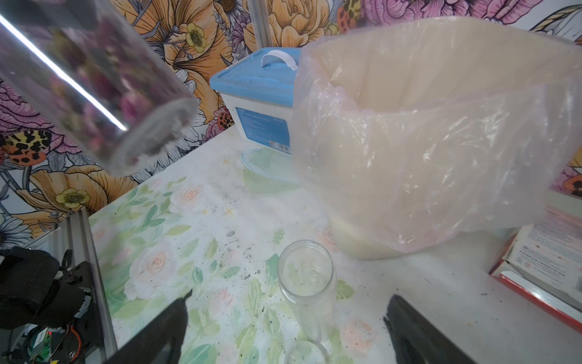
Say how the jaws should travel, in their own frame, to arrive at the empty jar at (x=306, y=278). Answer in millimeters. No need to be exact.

It's 17 millimeters to the right, 56 millimeters down and 65 millimeters forward.

